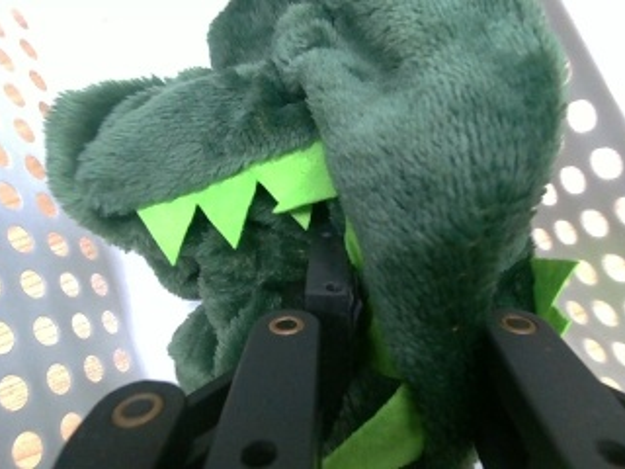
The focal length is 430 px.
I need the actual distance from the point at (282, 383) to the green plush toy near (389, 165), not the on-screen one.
About 4 centimeters
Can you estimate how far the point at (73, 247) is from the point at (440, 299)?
About 13 centimeters
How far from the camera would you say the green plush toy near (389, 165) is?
About 7 centimeters
